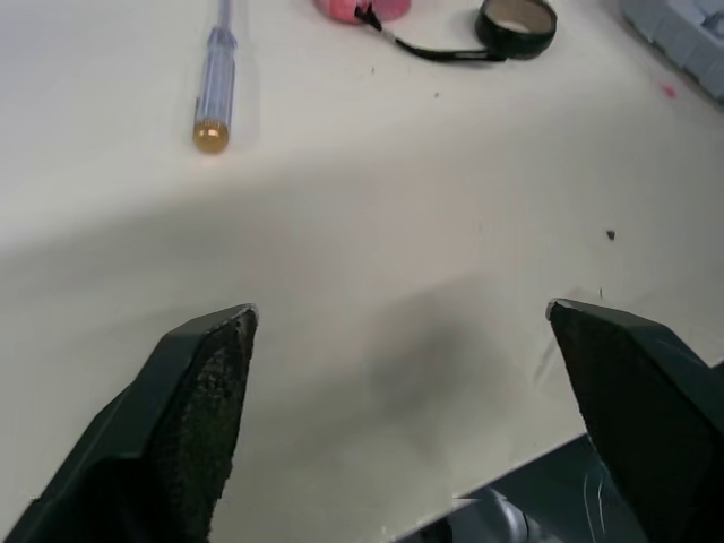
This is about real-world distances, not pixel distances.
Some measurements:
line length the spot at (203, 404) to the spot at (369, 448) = 6 centimeters
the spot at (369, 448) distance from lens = 12 centimeters
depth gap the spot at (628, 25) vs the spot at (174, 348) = 17 centimeters
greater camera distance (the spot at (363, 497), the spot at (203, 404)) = the spot at (363, 497)
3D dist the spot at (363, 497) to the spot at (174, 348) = 7 centimeters
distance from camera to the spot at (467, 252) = 15 centimeters
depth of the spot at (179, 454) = 6 centimeters
